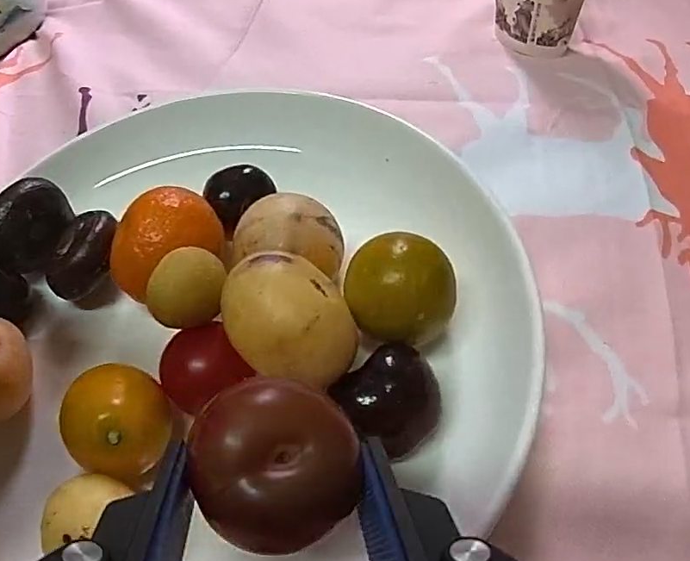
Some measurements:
For the brownish-red tomato-like fruit near (275, 466) versus the dark purple plum near (387, 397), the deeper object is the dark purple plum.
Relative to the camera, the small red tomato near (202, 365) sits at a depth of 16 centimetres.
The estimated depth of the spot at (293, 499) from the camera is 10 centimetres.
For the spot at (40, 62) versus the yellow-orange citrus near (115, 421), closer to the camera is the yellow-orange citrus near (115, 421).
